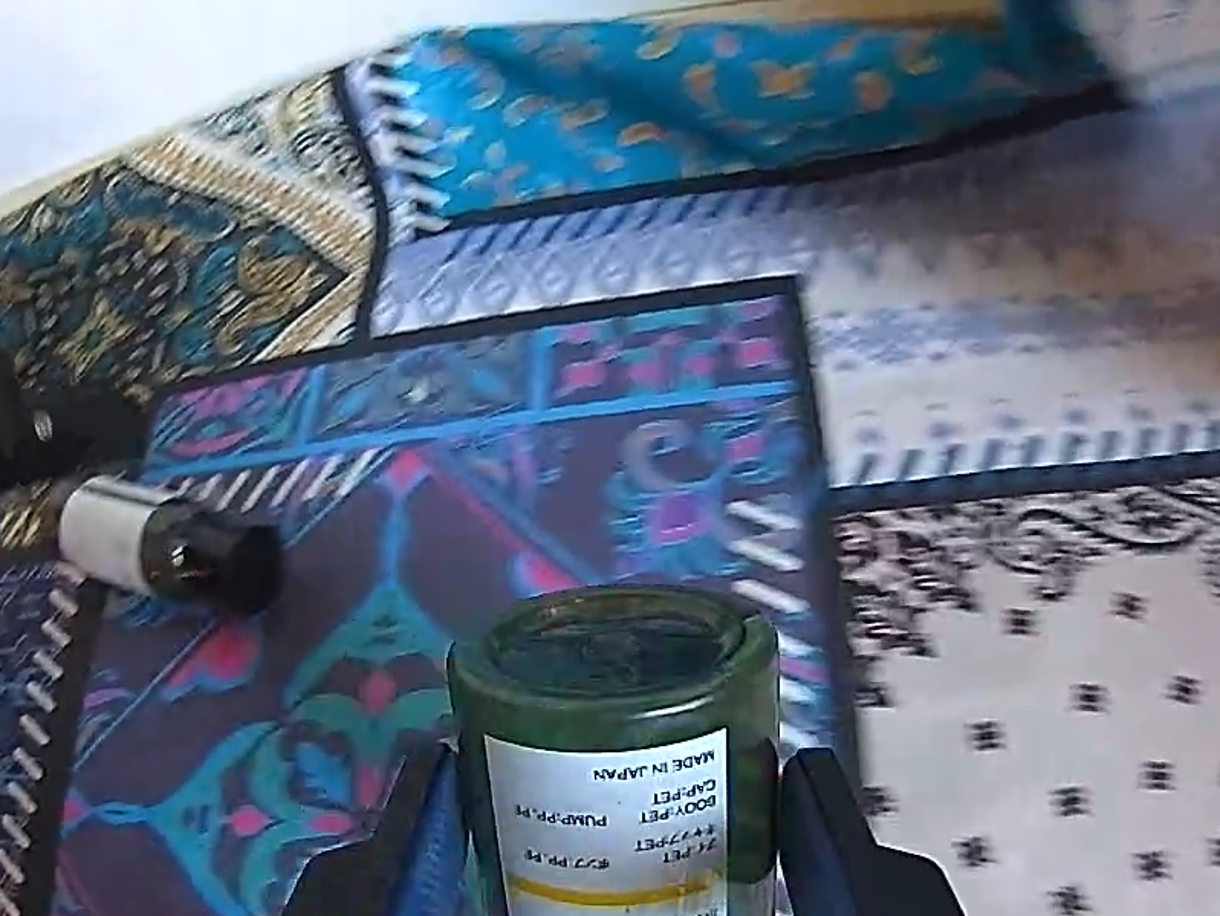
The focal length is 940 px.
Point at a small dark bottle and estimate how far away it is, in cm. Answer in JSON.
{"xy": [618, 716], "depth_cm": 9.8}
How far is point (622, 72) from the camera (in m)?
0.238
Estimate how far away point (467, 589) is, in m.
0.218
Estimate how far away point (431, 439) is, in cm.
24.3
